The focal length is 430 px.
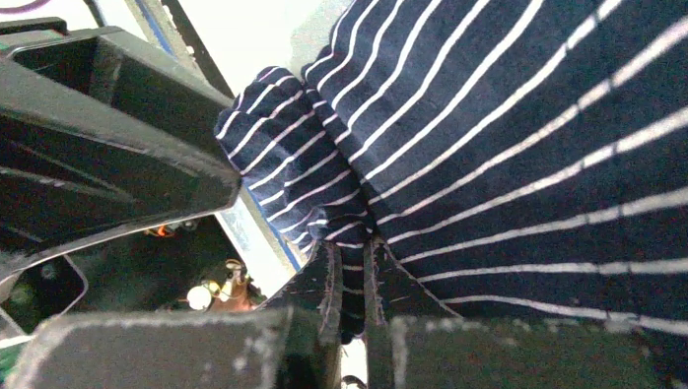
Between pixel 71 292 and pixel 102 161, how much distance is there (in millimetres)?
149

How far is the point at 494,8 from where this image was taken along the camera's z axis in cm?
5.6

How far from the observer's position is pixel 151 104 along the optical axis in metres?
0.172

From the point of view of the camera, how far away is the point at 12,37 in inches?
5.54

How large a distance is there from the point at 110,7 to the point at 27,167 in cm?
50.4

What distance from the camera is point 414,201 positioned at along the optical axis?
0.330 feet

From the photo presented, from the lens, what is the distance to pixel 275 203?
0.134 m

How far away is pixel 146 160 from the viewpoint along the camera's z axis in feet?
0.417

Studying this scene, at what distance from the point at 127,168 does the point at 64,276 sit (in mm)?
148

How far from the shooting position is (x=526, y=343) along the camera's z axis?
33mm

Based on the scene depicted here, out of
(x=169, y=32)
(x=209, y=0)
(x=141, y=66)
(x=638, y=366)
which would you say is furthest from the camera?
(x=169, y=32)

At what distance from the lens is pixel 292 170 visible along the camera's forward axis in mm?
124

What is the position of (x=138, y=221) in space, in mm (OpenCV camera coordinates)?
(-66, 8, 138)

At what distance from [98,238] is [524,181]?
134 mm

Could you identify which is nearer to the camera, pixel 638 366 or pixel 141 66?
pixel 638 366

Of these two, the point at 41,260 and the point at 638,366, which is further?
the point at 41,260

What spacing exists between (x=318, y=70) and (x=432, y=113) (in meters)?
0.043

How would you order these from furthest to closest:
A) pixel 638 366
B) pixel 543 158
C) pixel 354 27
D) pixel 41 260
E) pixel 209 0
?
1. pixel 209 0
2. pixel 41 260
3. pixel 354 27
4. pixel 543 158
5. pixel 638 366

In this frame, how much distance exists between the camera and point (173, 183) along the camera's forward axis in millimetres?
130

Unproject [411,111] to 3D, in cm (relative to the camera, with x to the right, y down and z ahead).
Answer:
(1.4, -1.7, 8.6)

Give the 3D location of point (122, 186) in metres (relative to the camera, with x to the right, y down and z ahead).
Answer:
(-0.068, -0.002, 0.132)

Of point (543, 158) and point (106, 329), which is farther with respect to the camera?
point (543, 158)
